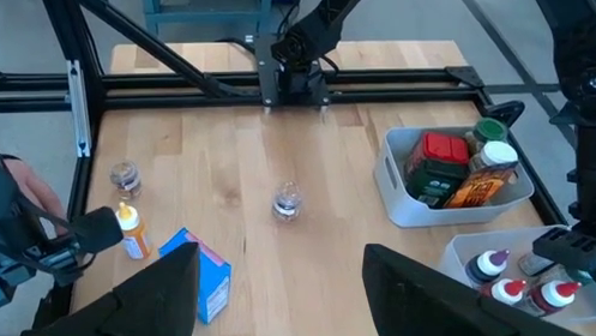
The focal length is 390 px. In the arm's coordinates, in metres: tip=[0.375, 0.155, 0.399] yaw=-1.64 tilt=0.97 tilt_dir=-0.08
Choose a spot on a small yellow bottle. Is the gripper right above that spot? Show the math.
Small yellow bottle: pixel (132, 232)
Going straight down, the gripper lands: below the image
Offset right in the image ≈ -0.151 m
Offset up in the image ≈ 0.193 m
Image right, in the arm's axes = (cos(yaw), sin(yaw)) = (cos(-1.64), sin(-1.64)) = (-0.069, -0.998)
Image up, in the arm's axes = (-sin(yaw), cos(yaw)) = (0.998, -0.069)
Move = offset right × image right + offset up × image up = -0.151 × (-0.069, -0.998) + 0.193 × (0.998, -0.069) = (0.203, 0.137) m
New position = tip + move = (0.375, 0.155) + (0.203, 0.137) = (0.578, 0.292) m
Distance to move = √(0.203² + 0.137²) = 0.245 m
Lined up (within 0.02 m)? 0.245 ≥ 0.02, so no
